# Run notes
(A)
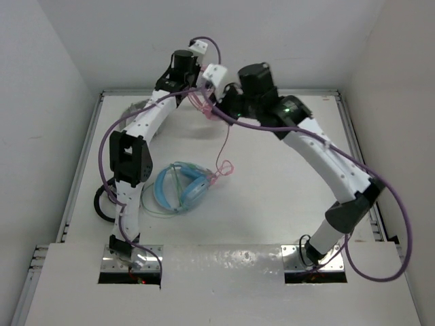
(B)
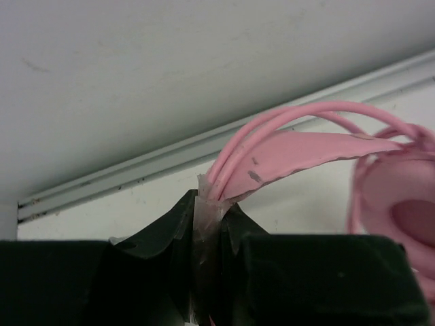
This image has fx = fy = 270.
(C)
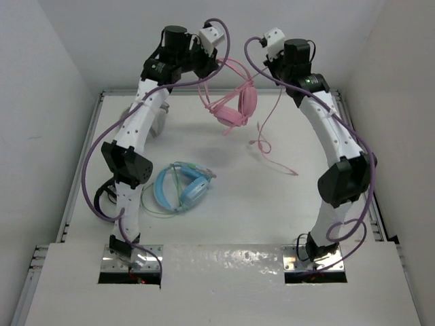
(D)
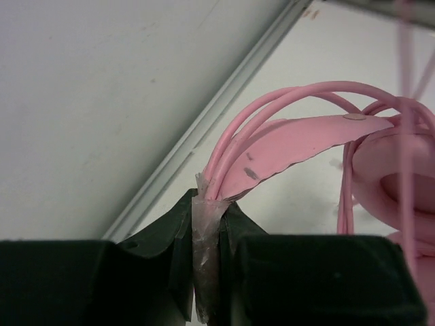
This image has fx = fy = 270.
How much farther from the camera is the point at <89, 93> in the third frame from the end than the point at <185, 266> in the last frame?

24.1 cm

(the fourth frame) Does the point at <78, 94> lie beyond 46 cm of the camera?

No

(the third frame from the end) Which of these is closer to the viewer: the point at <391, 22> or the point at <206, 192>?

The point at <206, 192>

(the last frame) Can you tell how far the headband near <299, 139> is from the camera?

About 13.3 cm

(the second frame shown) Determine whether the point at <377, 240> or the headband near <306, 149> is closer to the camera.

The point at <377, 240>

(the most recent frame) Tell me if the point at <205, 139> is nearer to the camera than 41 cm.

No

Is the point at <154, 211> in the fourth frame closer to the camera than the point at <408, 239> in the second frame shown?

No

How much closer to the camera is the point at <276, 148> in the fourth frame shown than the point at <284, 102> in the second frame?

31.2 cm

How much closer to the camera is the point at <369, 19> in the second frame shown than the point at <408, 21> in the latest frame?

26.1 cm

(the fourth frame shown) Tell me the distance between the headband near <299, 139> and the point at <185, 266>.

About 8.2 cm

